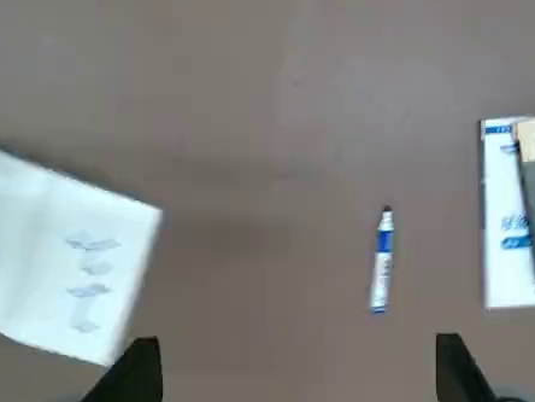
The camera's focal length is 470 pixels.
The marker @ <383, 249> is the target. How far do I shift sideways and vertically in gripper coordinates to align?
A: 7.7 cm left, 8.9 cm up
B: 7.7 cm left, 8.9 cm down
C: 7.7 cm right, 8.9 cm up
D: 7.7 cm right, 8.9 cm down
D
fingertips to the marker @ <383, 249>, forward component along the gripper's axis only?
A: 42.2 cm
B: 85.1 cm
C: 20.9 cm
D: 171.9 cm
A
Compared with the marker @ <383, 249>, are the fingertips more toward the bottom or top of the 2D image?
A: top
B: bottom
B
